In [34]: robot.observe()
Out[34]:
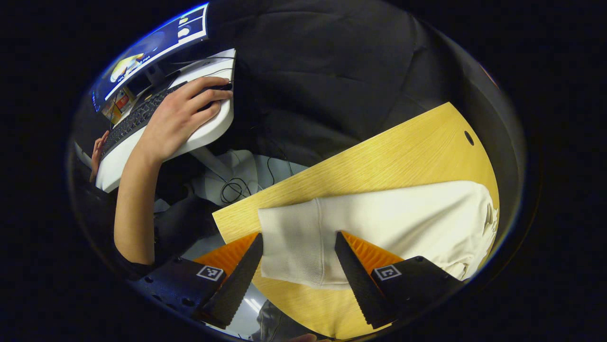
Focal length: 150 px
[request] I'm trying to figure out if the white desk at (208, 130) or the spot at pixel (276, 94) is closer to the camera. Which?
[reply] white desk at (208, 130)
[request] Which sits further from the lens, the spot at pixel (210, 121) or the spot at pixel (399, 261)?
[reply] spot at pixel (210, 121)
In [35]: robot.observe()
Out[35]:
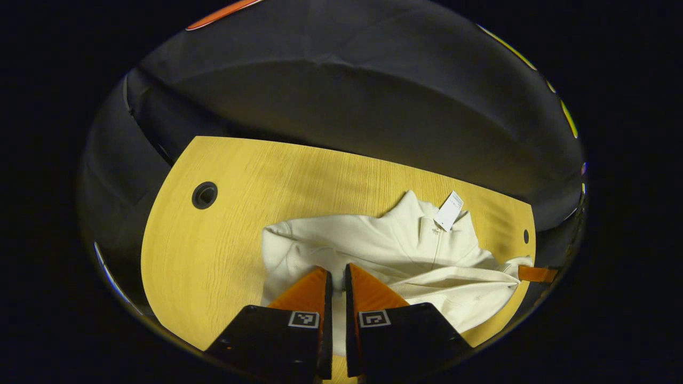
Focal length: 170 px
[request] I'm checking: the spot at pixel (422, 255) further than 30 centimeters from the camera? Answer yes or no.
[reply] No
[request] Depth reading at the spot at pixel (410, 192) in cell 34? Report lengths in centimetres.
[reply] 15.5
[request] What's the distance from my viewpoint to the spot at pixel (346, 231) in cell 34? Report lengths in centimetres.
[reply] 13.9
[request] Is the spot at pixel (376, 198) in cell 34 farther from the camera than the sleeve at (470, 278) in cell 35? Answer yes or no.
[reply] No
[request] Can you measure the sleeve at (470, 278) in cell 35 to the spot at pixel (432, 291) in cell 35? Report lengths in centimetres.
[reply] 9.2
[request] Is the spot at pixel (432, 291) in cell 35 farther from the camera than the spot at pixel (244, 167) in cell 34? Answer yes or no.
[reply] No
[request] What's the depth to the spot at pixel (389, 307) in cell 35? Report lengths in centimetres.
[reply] 7.6
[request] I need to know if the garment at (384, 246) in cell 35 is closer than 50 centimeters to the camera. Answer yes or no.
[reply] Yes
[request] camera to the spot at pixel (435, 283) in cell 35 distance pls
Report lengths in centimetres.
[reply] 20.4
